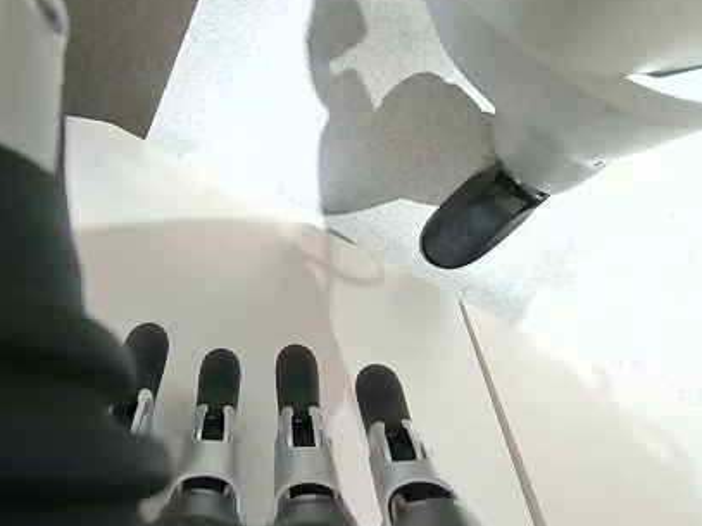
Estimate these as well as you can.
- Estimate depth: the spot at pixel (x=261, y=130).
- 22.6 inches
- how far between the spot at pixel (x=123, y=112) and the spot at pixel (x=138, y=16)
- 4.1 inches
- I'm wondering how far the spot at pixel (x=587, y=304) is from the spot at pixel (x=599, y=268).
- 1.5 inches
